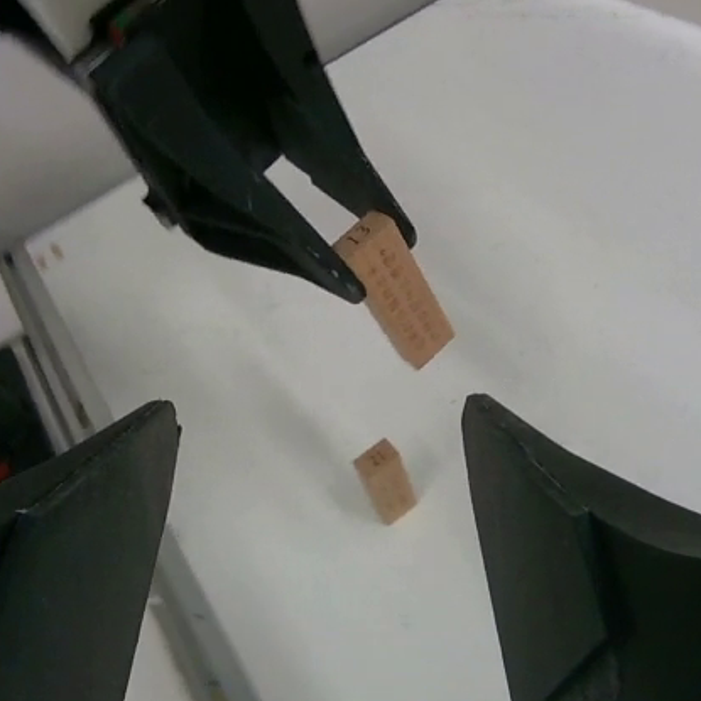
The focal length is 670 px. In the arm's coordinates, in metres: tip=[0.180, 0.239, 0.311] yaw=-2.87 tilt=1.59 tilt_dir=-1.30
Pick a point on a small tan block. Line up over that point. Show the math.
Small tan block: at (382, 472)
Where the gripper would land: (453, 699)
Error right in the image ≈ -0.021 m
Error up in the image ≈ 0.106 m
Image right, in the arm's axes = (cos(yaw), sin(yaw)) = (cos(-2.87), sin(-2.87)) = (-0.963, -0.268)
Image up, in the arm's axes = (-sin(yaw), cos(yaw)) = (0.268, -0.963)
Move = error right × image right + error up × image up = -0.021 × (-0.963, -0.268) + 0.106 × (0.268, -0.963) = (0.049, -0.096) m
Goal = tip + move = (0.180, 0.239) + (0.049, -0.096) = (0.229, 0.143) m
Length of the move = √(0.049² + (-0.096)²) = 0.108 m
Already lined up (within 0.02 m)? 0.108 ≥ 0.02, so no
